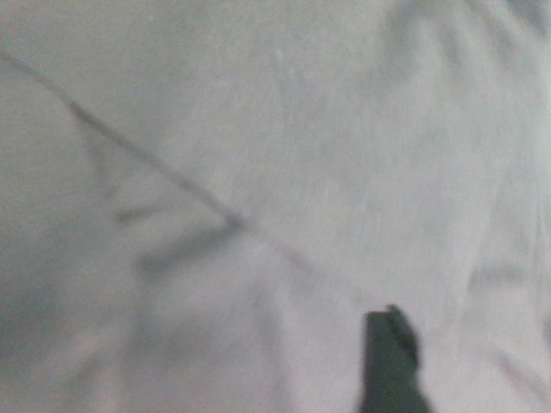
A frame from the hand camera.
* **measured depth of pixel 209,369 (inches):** 9.2
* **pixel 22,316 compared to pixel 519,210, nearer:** pixel 22,316
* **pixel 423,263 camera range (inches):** 10.7
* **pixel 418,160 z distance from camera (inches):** 10.8
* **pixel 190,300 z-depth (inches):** 9.2
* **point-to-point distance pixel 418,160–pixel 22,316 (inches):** 7.9
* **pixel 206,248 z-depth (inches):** 9.3
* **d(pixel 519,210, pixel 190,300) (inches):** 7.5
